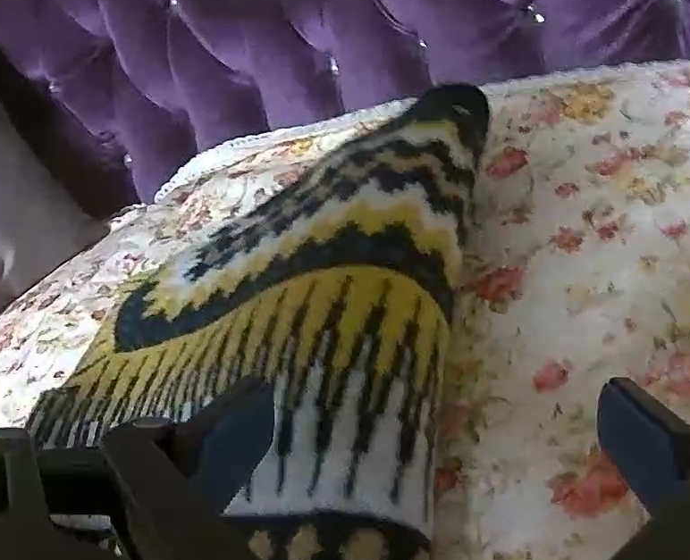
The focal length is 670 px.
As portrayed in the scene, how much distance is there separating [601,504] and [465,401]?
0.068 meters

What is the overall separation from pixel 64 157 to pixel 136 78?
0.407ft

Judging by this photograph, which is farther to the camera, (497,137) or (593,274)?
(497,137)

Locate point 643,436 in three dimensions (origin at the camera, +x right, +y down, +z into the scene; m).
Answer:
(0.050, 0.027, 0.103)

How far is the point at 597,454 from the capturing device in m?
0.180

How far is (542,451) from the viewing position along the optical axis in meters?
0.192

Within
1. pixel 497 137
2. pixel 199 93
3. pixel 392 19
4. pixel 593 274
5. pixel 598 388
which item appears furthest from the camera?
pixel 199 93

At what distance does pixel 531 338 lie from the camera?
0.232 m

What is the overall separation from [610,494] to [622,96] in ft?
0.797

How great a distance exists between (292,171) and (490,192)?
20.1 cm

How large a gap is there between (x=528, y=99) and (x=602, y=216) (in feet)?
0.464

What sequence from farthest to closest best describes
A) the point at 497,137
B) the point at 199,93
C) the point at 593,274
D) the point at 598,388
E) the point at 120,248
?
1. the point at 199,93
2. the point at 120,248
3. the point at 497,137
4. the point at 593,274
5. the point at 598,388

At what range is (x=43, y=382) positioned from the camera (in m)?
0.428

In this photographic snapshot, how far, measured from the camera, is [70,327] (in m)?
0.468

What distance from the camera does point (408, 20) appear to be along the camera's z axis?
45.8cm

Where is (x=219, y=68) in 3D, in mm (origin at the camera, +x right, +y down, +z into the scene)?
(-121, -195, 598)

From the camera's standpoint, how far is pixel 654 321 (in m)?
0.206

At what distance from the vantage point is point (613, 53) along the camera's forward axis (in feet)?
1.186

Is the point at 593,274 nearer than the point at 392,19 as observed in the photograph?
Yes

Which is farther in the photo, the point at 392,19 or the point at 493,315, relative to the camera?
the point at 392,19

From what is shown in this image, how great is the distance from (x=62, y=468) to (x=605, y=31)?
1.230 ft

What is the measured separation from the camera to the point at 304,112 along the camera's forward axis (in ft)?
1.867

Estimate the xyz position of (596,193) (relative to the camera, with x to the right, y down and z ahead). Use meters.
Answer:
(0.111, -0.038, 0.281)
